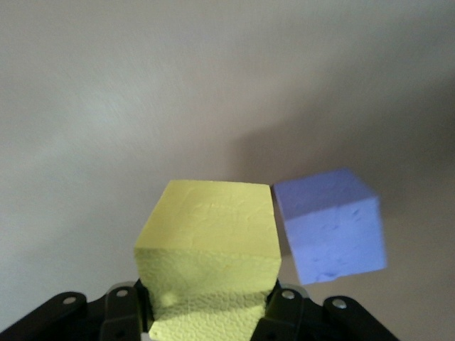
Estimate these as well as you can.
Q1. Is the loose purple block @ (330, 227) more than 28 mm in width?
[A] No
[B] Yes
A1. [B] Yes

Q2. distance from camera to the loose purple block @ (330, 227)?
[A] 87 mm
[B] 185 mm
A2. [B] 185 mm

